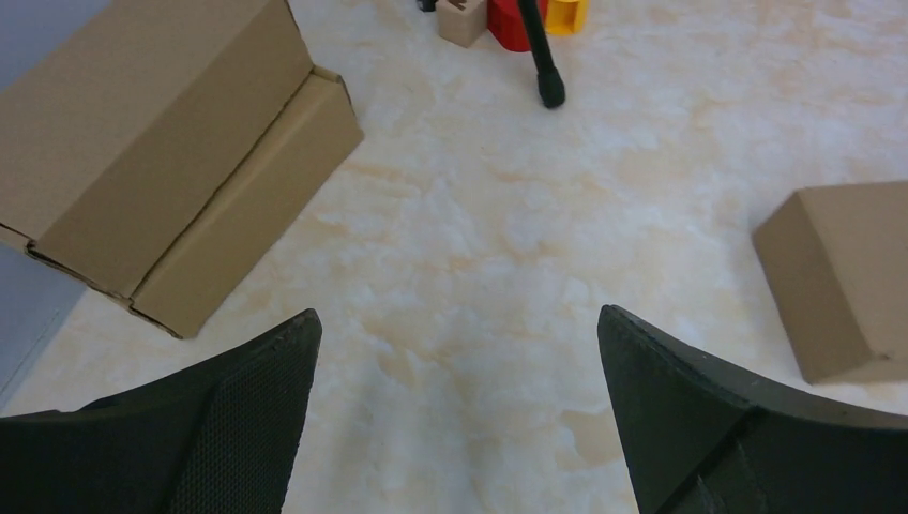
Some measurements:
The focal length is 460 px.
Would the hand remain short of the box at x=830, y=241 following a 0.1 metres forward move along its axis?
Nope.
does the gripper need to shift left to line up with the box at x=830, y=241
Nope.
